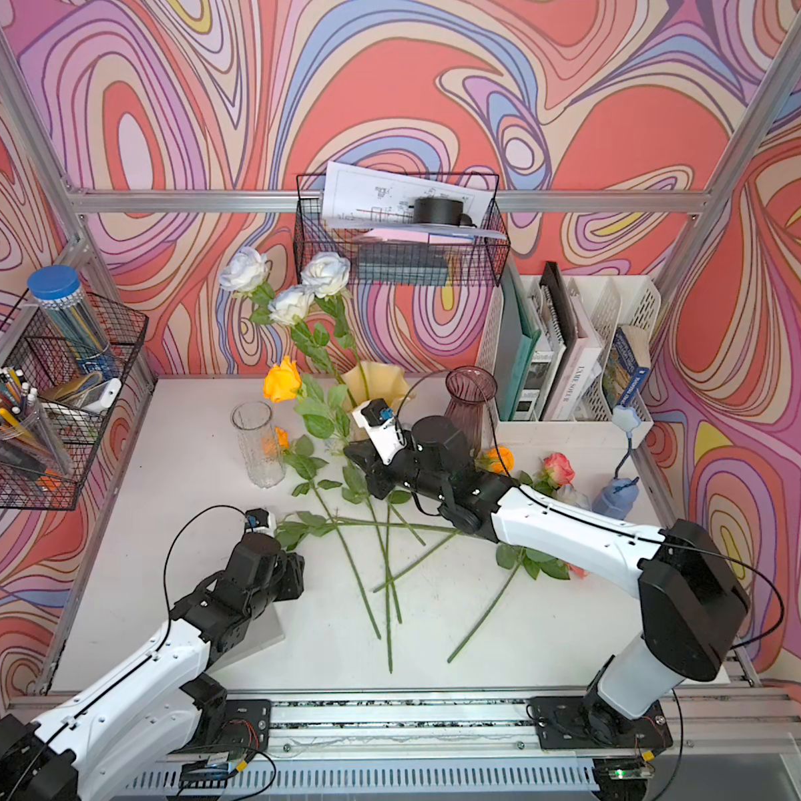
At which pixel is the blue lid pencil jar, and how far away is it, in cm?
(59, 288), 70.1 cm
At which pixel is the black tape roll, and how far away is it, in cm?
(450, 210), 83.7 cm
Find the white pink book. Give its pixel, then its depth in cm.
(584, 352), 89.3 cm
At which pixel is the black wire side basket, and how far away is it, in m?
(22, 429), 0.625 m
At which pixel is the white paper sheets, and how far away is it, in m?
(356, 197), 0.871 m
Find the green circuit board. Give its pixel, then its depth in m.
(202, 773), 0.734 m
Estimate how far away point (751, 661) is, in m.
0.851
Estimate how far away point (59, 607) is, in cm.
91.3
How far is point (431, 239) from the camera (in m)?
0.810
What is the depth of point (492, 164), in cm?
89.2
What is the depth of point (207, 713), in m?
0.655
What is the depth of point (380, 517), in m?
0.978
